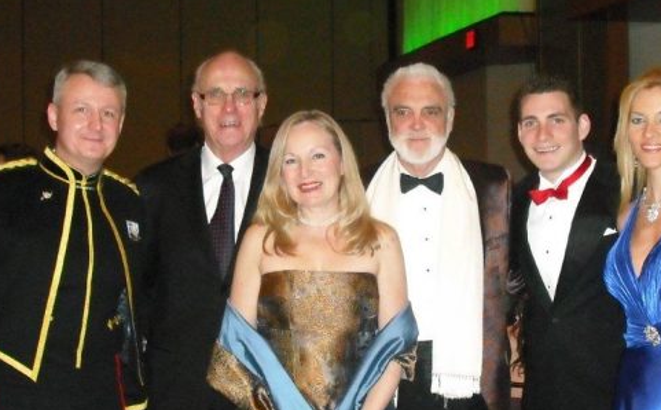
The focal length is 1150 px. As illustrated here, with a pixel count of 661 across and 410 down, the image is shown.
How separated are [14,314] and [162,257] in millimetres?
554

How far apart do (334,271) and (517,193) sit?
2.57ft

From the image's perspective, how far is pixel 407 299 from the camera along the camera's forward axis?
3082 mm

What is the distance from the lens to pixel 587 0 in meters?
7.60

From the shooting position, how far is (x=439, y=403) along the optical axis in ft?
10.7

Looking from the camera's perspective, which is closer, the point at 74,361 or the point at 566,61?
the point at 74,361

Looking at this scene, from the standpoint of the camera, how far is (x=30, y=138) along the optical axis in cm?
1298

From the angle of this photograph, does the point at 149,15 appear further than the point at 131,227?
Yes

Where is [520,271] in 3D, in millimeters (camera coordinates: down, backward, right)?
(201, -3442, 573)

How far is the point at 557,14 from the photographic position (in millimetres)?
8425

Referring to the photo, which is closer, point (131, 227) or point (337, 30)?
point (131, 227)

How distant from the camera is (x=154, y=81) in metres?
13.0

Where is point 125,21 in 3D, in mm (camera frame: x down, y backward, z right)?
(-2044, -12974, -2279)

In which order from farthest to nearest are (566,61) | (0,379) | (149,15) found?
(149,15) → (566,61) → (0,379)

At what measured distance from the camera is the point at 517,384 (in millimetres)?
4129

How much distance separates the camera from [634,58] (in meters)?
7.85

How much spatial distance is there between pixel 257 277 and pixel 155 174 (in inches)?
22.7

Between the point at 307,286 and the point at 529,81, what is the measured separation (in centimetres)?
99

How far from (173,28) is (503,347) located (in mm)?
10193

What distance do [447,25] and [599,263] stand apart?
8.47 metres

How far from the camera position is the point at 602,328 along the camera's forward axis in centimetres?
319

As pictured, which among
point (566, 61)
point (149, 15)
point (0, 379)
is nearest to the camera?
point (0, 379)

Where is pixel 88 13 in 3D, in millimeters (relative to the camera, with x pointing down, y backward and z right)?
(-2124, -12925, -2678)
